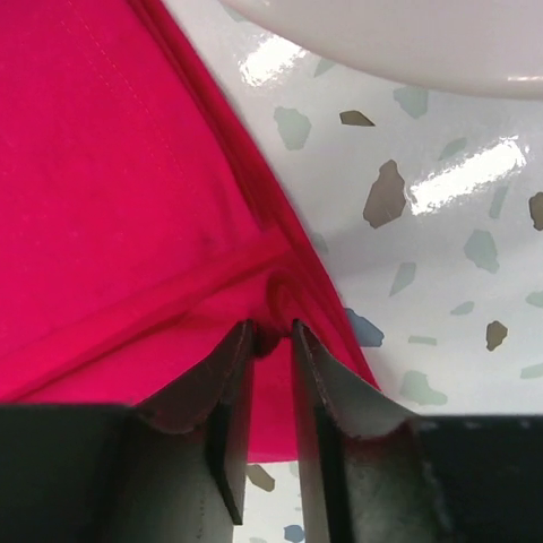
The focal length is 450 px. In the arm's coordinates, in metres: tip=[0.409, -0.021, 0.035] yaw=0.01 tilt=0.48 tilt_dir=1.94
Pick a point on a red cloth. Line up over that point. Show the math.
Red cloth: pixel (98, 220)
Going straight down, the gripper lands at: (281, 304)
Gap right in the image ≈ -0.071 m
Gap up in the image ≈ 0.029 m
Image right, in the arm's axes = (cos(yaw), sin(yaw)) = (cos(0.01), sin(0.01)) = (1.000, 0.010)
Image up, in the arm's axes = (-sin(yaw), cos(yaw)) = (-0.010, 1.000)
Move = gap right · image right + gap up · image up = -0.071 · (1.000, 0.010) + 0.029 · (-0.010, 1.000) = (-0.071, 0.028) m
Goal = tip + move = (0.409, -0.021) + (-0.071, 0.028) = (0.338, 0.007) m
Distance to move = √((-0.071)² + 0.028²) = 0.076 m
Lined up already (within 0.02 m)? 0.076 ≥ 0.02, so no
